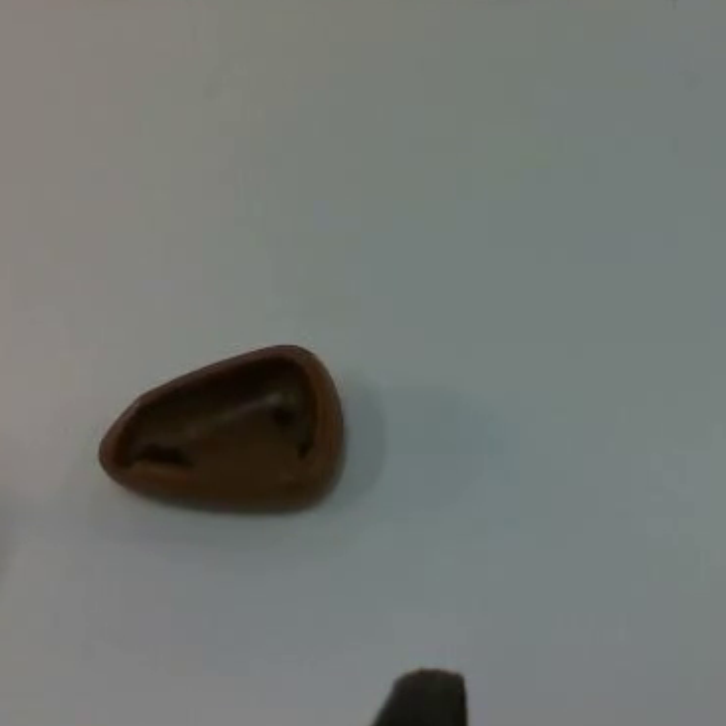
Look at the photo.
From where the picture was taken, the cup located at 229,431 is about 0.500 metres away.
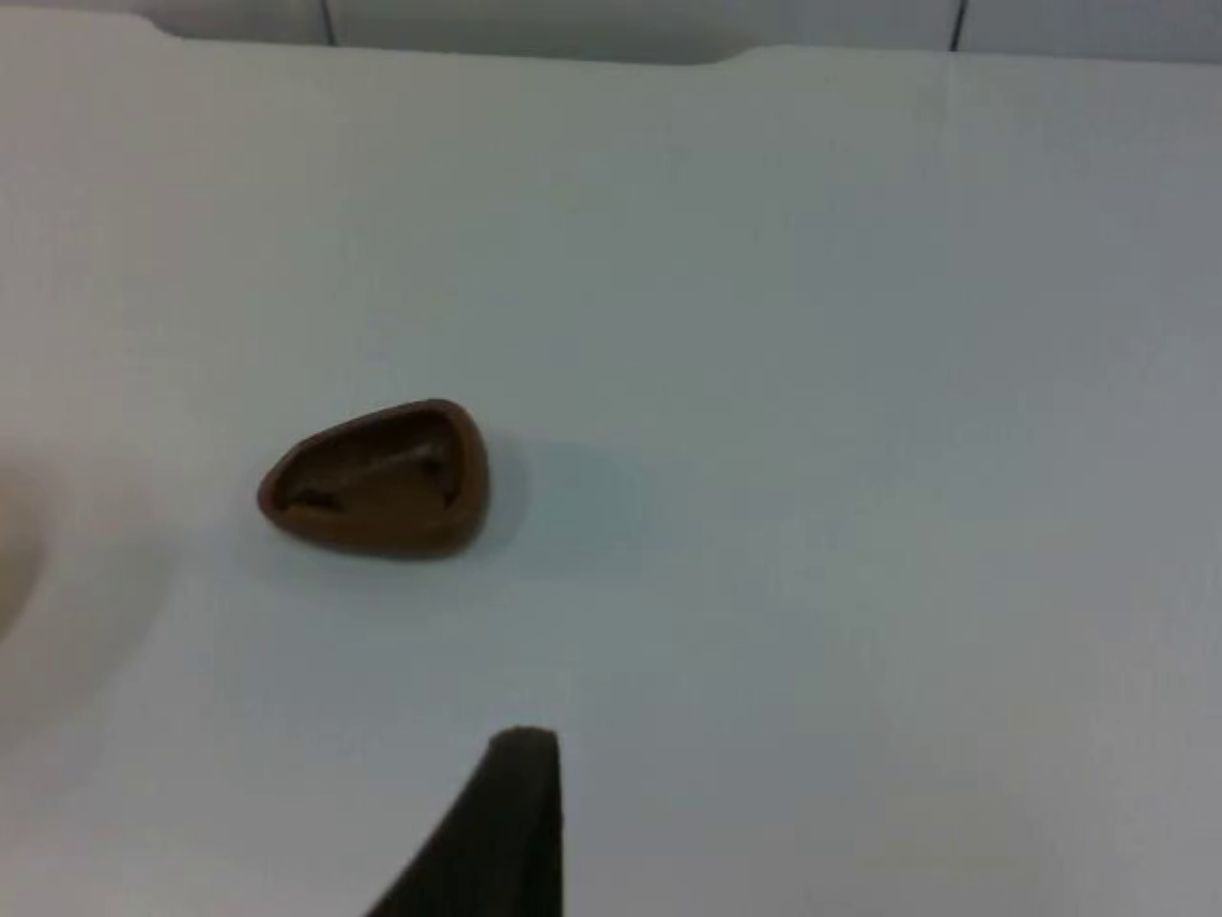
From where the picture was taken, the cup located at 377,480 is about 0.505 metres away.
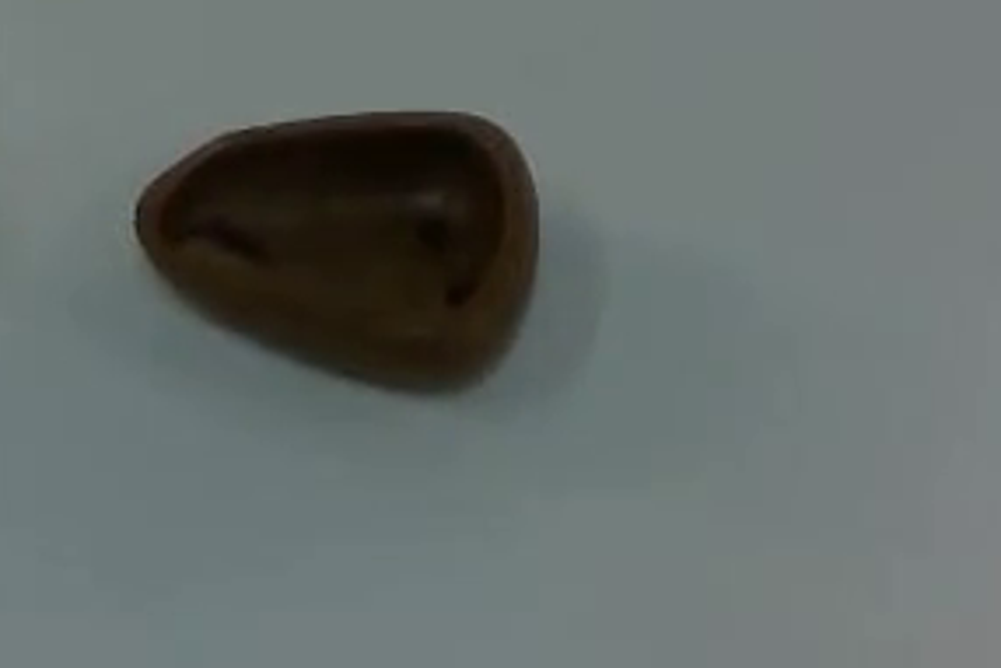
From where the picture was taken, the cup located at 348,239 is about 0.520 metres away.
